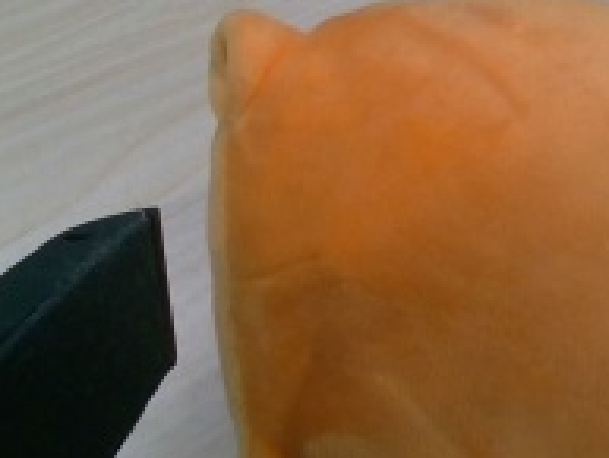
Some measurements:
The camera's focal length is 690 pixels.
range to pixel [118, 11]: 11 inches
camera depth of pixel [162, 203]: 9 inches
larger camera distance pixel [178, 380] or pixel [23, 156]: pixel [23, 156]
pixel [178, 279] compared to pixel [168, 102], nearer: pixel [178, 279]
